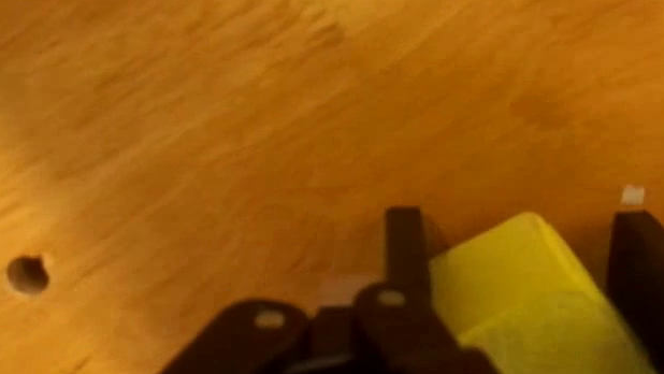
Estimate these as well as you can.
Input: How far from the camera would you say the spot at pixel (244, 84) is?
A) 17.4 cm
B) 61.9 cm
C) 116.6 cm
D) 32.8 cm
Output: A) 17.4 cm
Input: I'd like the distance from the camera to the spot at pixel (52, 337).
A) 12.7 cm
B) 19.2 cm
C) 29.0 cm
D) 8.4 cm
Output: B) 19.2 cm
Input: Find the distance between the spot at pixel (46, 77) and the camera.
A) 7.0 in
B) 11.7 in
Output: A) 7.0 in
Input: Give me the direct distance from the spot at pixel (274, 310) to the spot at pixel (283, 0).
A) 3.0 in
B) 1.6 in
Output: A) 3.0 in
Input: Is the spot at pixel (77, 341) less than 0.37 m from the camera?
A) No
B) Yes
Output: B) Yes
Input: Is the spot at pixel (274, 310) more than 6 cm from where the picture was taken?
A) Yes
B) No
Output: A) Yes
